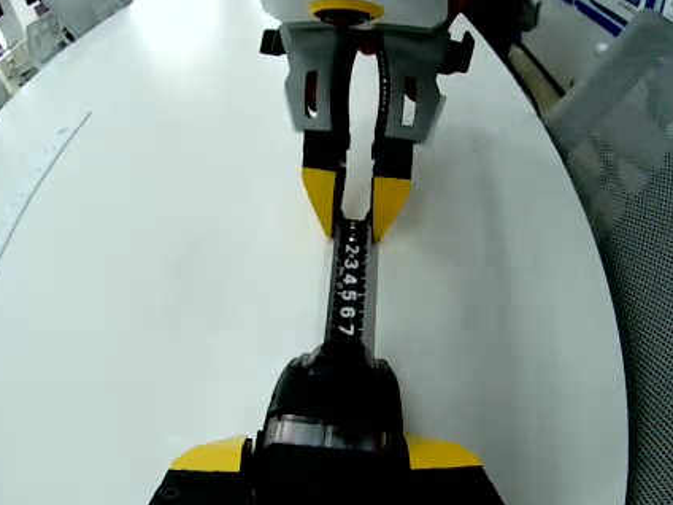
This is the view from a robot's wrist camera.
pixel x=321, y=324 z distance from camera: 0.19 metres
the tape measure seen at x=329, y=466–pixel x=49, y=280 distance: 0.29 metres
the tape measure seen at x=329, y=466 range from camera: 0.07 metres
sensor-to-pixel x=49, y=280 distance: 0.22 metres
